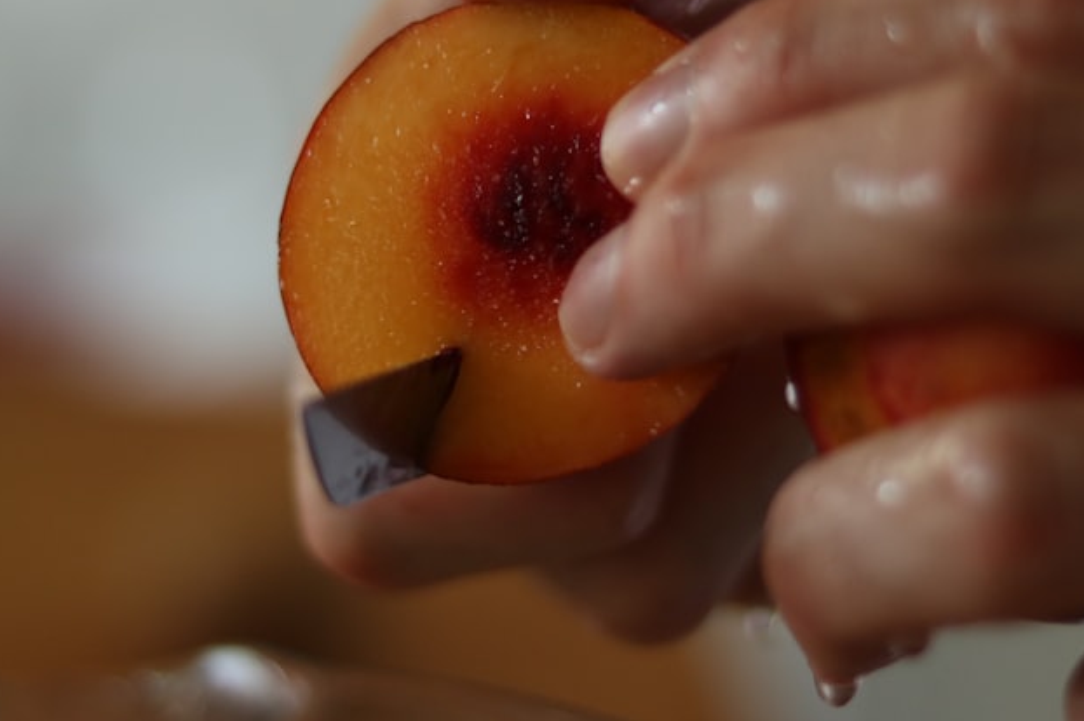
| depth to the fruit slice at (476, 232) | 31 centimetres |
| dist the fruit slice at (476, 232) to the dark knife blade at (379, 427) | 3 centimetres |
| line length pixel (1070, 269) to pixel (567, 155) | 7 centimetres |
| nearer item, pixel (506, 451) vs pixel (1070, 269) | pixel (1070, 269) |
